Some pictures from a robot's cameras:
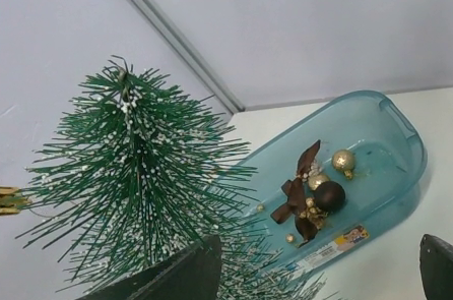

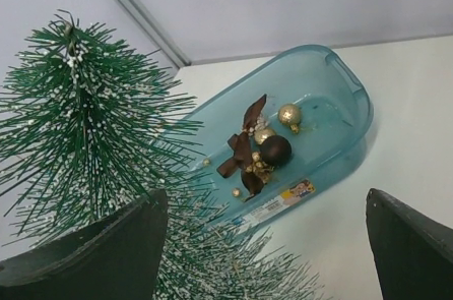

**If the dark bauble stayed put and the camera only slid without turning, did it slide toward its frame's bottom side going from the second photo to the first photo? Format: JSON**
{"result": "no"}

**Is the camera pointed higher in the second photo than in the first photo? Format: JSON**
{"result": "no"}

